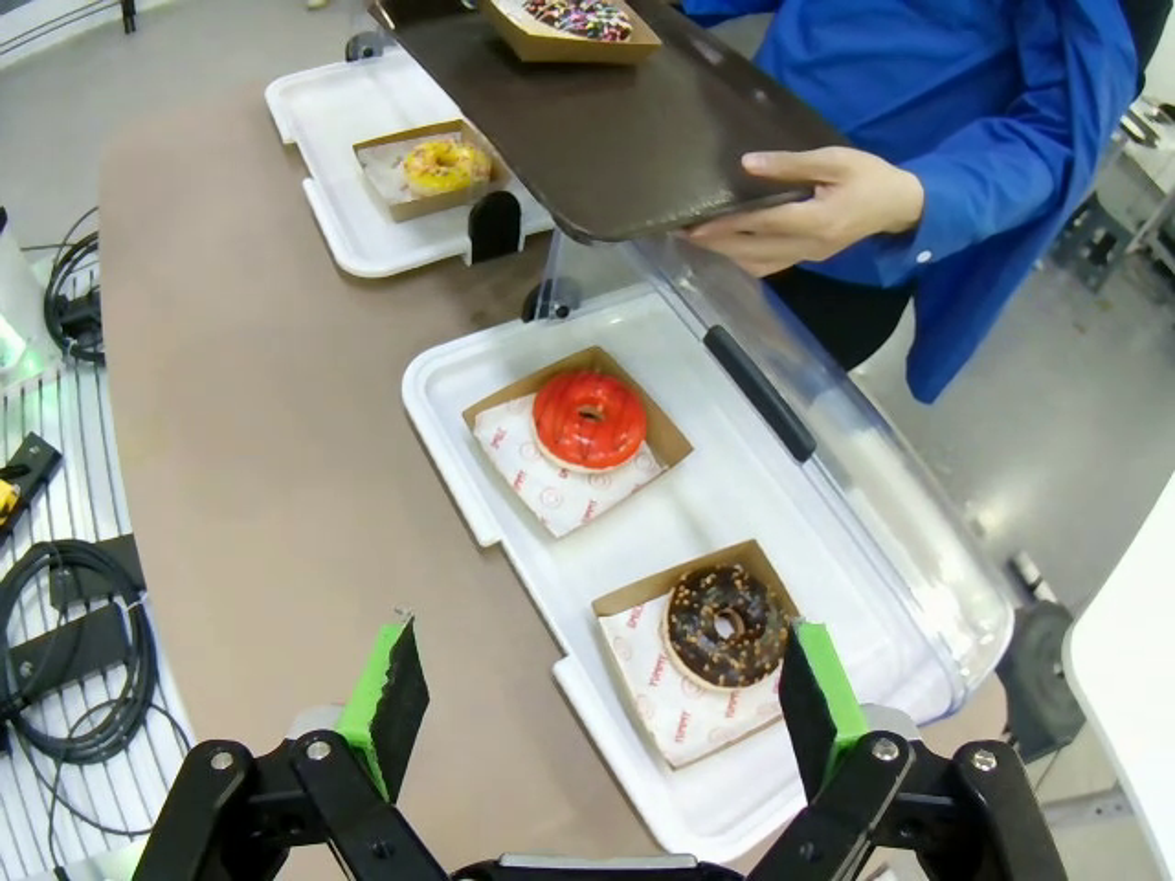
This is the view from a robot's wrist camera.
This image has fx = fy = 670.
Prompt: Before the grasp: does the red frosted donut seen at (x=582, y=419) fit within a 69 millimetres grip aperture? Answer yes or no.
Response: No.

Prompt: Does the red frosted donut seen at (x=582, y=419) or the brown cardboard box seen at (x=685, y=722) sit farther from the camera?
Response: The red frosted donut.

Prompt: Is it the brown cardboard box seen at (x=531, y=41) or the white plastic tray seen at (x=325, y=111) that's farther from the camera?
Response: The white plastic tray.

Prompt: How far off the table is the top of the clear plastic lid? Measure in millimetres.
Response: 77 millimetres.

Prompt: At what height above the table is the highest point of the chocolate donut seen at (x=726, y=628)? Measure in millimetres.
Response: 40 millimetres.

